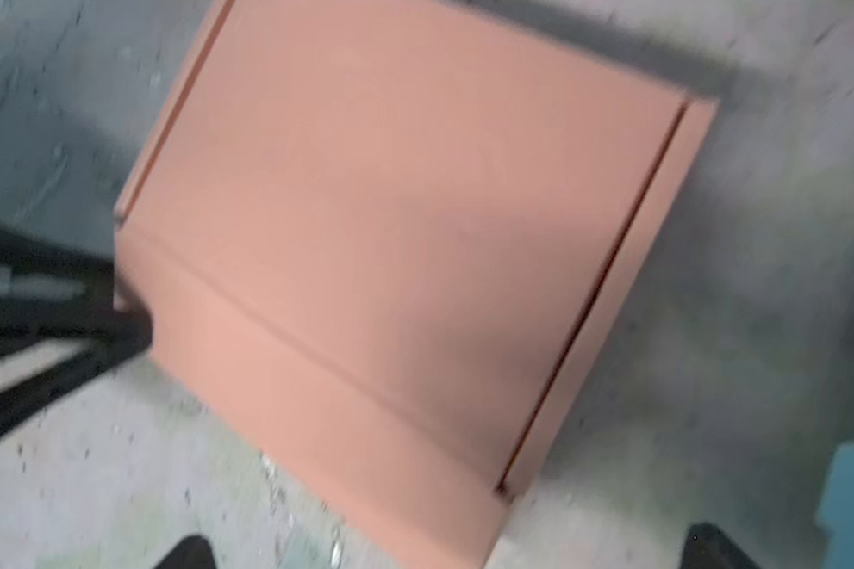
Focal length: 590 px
1. In the left-right direction, how far is the orange box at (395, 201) from the fingers?
10 millimeters left
2. find the forward offset of the orange box from the fingertips along the approach axis
Around 81 millimeters
3. Vertically, in the gripper's view, how far is the orange box from the jaws' center line?
22 millimeters up
